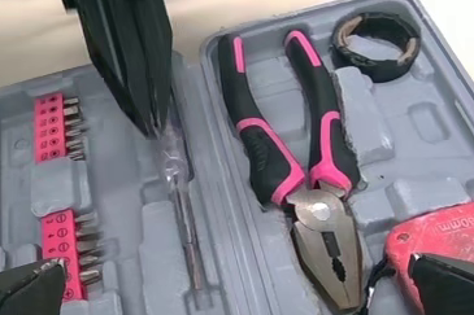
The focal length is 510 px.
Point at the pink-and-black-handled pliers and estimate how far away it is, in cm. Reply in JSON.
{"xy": [324, 228], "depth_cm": 21.2}
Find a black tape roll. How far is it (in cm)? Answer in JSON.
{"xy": [378, 25], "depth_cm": 26.8}
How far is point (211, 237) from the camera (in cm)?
22.4
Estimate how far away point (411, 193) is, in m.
0.214
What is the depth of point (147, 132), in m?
0.200
